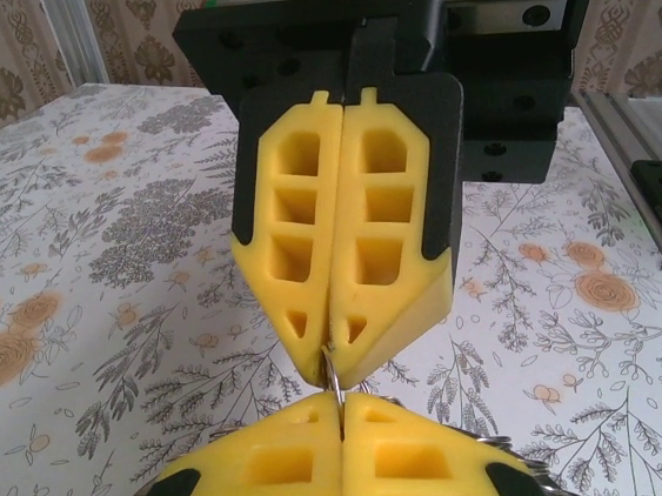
When you look at this photo, can you tell me which of the two, pixel (227, 235) or pixel (530, 430), is positioned farther away from the camera that took it? Tell me briefly. That would be pixel (227, 235).
Find the depth of pixel (427, 410). Report lengths in mm. Tell me briefly. Somewhere near 247 millimetres.
what is distance between pixel (410, 95) and pixel (588, 194)
Report lengths in mm. Tell me briefly. About 380 millimetres.
How far away does pixel (588, 194) sit from the point where this was shot in mm? Tell me briefly. The depth is 410 millimetres.
Looking at this photo, what's the depth of pixel (410, 95) in mm? Tell me briefly. 98 millimetres from the camera.
Can you tell how far pixel (15, 257) is from the camera in mm? Tell me briefly. 362 millimetres.
Can you tell how far pixel (74, 25) is from the camera in mm? Tell me briefly. About 684 millimetres from the camera.
